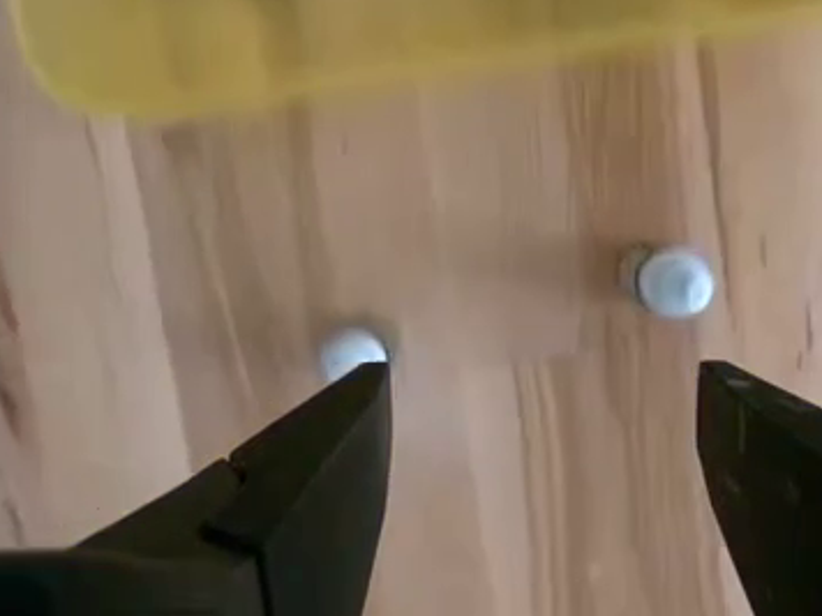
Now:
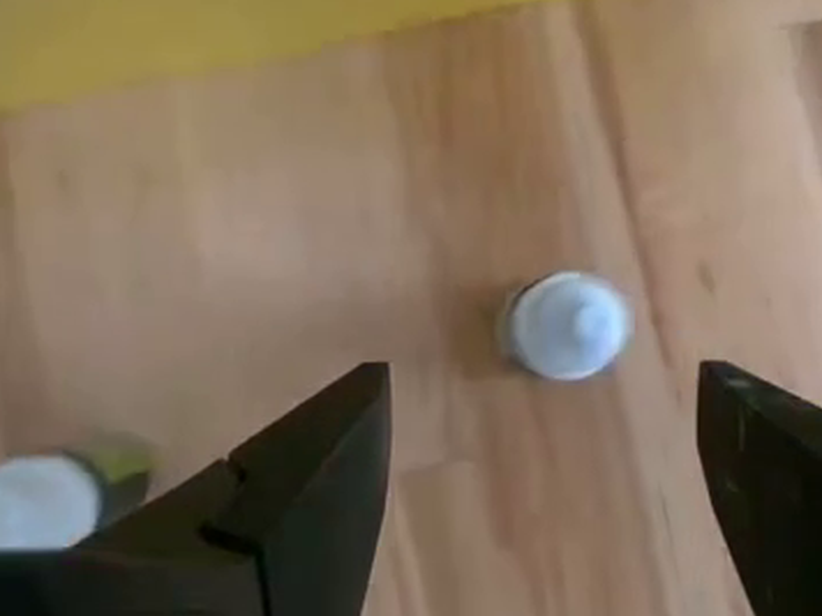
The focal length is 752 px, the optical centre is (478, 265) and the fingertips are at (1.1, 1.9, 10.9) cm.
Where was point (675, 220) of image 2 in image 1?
[747, 206]
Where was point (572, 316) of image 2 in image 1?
[682, 285]
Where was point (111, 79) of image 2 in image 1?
[383, 88]
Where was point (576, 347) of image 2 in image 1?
[678, 300]
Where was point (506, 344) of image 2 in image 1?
[625, 280]
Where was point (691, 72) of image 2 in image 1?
[772, 103]
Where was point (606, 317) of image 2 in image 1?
[702, 288]
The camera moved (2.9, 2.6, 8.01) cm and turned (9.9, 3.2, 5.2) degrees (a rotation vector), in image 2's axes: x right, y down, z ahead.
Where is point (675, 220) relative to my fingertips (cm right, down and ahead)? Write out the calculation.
Match in image 1: (747, 206)
Lens distortion: small
Without the rotation = (747, 206) rotated by (-9.9, -3.2, -5.2) degrees = (700, 314)
Disparity in y = 314 - 220 = 94 px
Pixels from centre = 314 - 265 = 49 px
Depth = (focal length * move down - pixels from centre * move ahead) / disparity = (752 * 2.6 - 49 * 8.01) / 94 = (1955.2 - 392.49) / 94 = 1562.71 / 94 = 16.6 cm
Right of the camera = (x - centre x) * depth / focal length = (675 - 478) * 16.6 / 752 = 4.3 cm
Down from the camera = (y - centre y) * depth / focal length = (220 - 265) * 16.6 / 752 = -1.0 cm
From the fingertips = (right, down, depth) - fingertips = (4.3, -1.0, 16.6) - (1.1, 1.9, 10.9) = (3.2, -2.9, 5.7) cm
Between the fingers? no
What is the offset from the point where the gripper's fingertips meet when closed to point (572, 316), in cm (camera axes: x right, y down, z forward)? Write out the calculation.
Match in image 1: (682, 285)
Lens distortion: small
Without the rotation = (682, 285) rotated by (-9.9, -3.2, -5.2) degrees = (648, 399)
Disparity in y = 399 - 316 = 83 px
Pixels from centre = 399 - 265 = 134 px
Depth = (focal length * move down - pixels from centre * move ahead) / disparity = (752 * 2.6 - 134 * 8.01) / 83 = (1955.2 - 1073.34) / 83 = 881.86 / 83 = 10.6 cm
Right of the camera = (x - centre x) * depth / focal length = (572 - 478) * 10.6 / 752 = 1.3 cm
Down from the camera = (y - centre y) * depth / focal length = (316 - 265) * 10.6 / 752 = 0.7 cm
From the fingertips = (right, down, depth) - fingertips = (1.3, 0.7, 10.6) - (1.1, 1.9, 10.9) = (0.2, -1.2, -0.3) cm
Between the fingers? maybe
